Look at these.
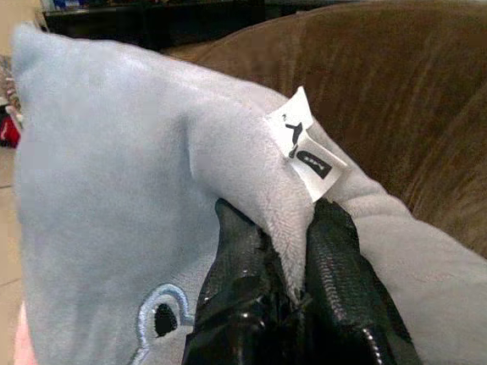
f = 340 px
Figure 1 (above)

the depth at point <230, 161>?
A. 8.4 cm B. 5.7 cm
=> A. 8.4 cm
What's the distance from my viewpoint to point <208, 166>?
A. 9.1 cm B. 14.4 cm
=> A. 9.1 cm
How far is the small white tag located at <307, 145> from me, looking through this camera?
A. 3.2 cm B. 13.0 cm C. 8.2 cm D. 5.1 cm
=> C. 8.2 cm
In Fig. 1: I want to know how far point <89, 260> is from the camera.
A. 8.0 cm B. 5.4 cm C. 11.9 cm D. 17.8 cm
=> C. 11.9 cm
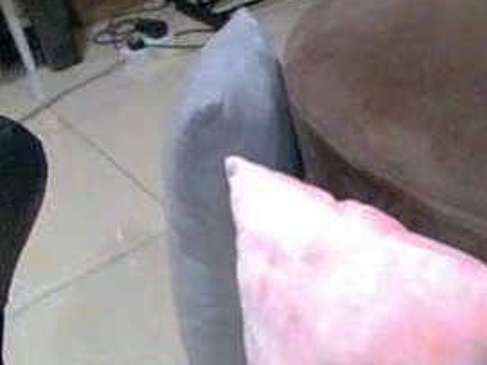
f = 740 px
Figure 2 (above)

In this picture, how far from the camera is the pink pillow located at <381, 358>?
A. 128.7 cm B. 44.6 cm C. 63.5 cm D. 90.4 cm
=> B. 44.6 cm
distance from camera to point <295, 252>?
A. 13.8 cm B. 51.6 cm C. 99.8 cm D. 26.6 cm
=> B. 51.6 cm
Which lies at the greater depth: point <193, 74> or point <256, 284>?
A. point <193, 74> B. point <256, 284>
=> A. point <193, 74>
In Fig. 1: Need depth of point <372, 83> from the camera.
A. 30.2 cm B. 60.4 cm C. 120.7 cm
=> B. 60.4 cm
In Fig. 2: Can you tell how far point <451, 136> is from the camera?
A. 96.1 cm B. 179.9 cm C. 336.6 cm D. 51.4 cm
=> D. 51.4 cm
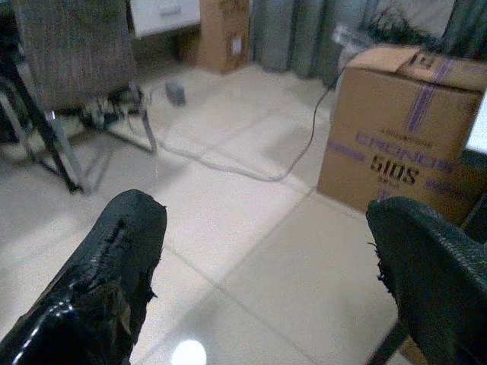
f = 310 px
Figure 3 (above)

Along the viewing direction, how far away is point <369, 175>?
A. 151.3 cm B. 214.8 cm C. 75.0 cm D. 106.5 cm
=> D. 106.5 cm
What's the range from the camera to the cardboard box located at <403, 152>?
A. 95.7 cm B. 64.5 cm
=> A. 95.7 cm
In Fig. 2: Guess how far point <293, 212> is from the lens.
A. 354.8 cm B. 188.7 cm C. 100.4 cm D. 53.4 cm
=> D. 53.4 cm
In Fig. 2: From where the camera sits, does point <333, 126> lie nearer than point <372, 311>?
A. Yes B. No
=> B. No
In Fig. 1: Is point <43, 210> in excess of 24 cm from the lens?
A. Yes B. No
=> B. No
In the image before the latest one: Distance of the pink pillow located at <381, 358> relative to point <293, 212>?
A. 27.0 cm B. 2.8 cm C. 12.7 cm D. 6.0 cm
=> C. 12.7 cm
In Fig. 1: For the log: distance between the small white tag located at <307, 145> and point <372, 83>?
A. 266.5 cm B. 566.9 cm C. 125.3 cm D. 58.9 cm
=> D. 58.9 cm
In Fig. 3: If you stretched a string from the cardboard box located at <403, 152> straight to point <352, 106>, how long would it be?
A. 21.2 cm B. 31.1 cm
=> A. 21.2 cm
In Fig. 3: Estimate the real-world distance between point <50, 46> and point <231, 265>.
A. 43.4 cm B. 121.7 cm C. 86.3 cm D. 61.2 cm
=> C. 86.3 cm
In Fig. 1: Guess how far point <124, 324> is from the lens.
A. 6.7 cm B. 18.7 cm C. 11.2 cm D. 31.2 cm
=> C. 11.2 cm
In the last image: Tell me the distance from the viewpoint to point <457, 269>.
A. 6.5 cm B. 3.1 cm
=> A. 6.5 cm
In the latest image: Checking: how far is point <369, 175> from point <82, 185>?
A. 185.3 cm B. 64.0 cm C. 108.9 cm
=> C. 108.9 cm
